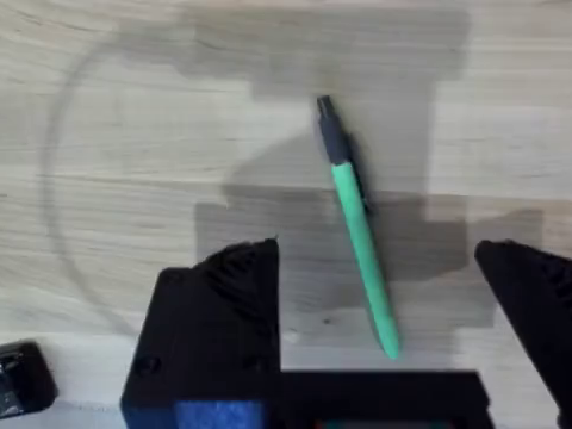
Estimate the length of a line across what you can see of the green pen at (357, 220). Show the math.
Physical size ~ 14.7 cm
Edges: (324, 95), (395, 358)
Size in pixels = sqrt((395 - 324)**2 + (358 - 95)**2) = 272 px
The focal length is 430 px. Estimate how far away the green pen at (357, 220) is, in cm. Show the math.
Depth = focal length * physical size / size in pixels = 430 * 14.7 / 272 = 23.2 cm
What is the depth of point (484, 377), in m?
0.25
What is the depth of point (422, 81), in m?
0.21
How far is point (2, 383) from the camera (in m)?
0.24
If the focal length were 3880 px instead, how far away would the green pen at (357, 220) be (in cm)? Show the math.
Depth = focal length * physical size / size in pixels = 3880 * 14.7 / 272 = 209.7 cm
